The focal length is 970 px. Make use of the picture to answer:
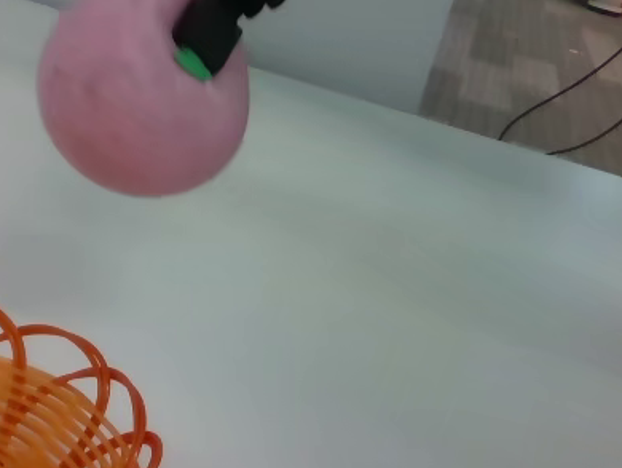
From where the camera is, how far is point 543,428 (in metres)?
0.391

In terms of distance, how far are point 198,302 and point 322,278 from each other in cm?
7.4

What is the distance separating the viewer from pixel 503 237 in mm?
572

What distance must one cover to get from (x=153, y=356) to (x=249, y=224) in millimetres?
145

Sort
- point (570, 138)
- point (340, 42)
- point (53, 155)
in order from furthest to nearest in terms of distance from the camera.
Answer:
point (570, 138) → point (340, 42) → point (53, 155)

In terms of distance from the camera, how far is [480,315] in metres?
0.471

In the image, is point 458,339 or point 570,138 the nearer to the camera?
point 458,339

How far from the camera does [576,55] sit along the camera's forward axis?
3.889 m

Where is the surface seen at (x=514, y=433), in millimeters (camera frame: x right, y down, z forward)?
(78, 77, 383)

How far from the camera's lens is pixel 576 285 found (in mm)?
533

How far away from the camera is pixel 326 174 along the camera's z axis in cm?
59.4

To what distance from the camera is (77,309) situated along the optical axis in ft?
1.256

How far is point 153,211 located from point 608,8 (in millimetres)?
4507

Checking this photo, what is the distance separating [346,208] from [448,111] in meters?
2.285

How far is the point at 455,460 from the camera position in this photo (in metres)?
0.356

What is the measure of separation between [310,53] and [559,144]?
210.2cm

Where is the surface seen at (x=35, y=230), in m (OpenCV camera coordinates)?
(-0.124, -0.001, 0.434)

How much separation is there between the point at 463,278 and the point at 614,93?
3205mm

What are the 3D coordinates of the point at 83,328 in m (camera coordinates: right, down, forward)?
(-0.088, 0.037, 0.372)

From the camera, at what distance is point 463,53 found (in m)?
3.453

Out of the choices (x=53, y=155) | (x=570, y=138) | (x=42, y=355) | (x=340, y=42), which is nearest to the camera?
(x=42, y=355)

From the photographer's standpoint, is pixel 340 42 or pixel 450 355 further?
pixel 340 42
